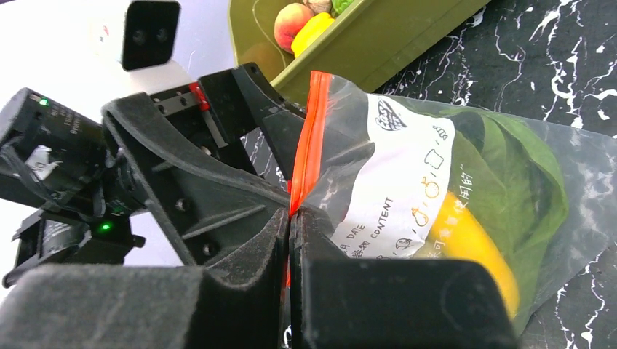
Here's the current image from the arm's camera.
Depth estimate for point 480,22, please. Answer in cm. approx. 39.5cm
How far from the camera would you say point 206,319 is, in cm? approx. 4.2cm
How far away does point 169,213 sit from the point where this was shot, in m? approx. 0.162m
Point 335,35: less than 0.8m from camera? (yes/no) yes
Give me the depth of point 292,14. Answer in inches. approx. 20.6in
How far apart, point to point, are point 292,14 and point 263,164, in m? approx. 0.279m
